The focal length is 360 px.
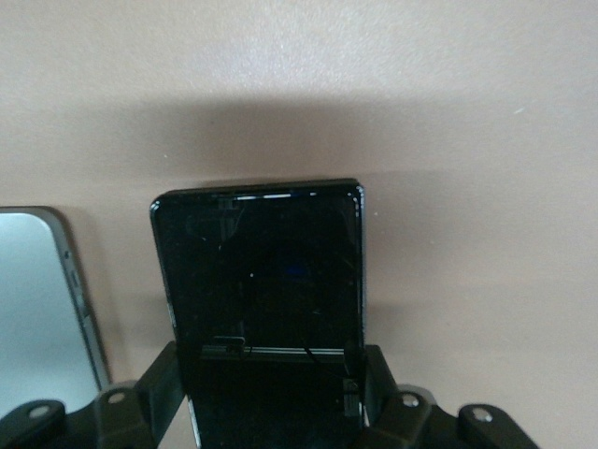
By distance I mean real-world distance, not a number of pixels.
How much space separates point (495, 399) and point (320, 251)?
0.462 feet

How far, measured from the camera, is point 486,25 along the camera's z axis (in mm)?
129

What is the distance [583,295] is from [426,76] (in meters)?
0.12

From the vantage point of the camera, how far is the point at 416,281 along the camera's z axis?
164 mm

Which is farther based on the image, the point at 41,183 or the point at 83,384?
the point at 83,384

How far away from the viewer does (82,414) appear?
10.9 cm

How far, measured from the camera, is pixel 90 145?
147 millimetres

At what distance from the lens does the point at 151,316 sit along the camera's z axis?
0.569ft

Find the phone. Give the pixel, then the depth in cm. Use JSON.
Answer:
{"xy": [260, 271], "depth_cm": 12.4}

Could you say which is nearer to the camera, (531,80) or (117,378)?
(531,80)

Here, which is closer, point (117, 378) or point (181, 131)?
point (181, 131)

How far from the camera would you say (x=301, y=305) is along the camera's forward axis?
0.13m

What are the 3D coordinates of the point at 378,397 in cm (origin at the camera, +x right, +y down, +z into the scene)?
(2.5, 5.5, 11.7)

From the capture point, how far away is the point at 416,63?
0.439ft

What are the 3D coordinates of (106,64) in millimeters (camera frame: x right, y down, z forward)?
(-74, -62, 137)

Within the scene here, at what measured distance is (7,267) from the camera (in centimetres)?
15.5

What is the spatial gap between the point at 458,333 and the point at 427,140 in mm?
94

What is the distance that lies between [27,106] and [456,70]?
0.17 meters
